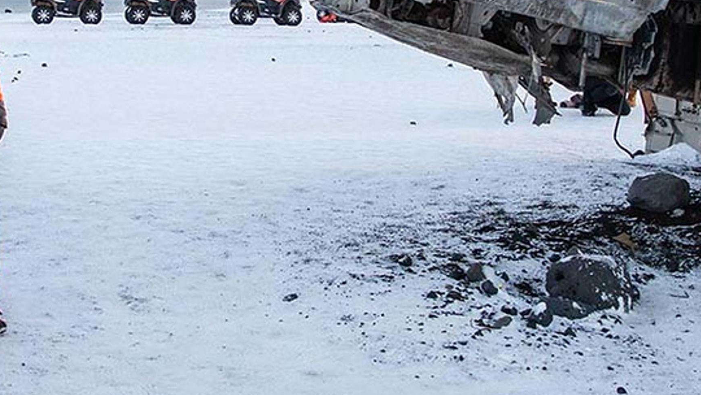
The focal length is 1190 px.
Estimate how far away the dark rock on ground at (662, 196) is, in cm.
766.0
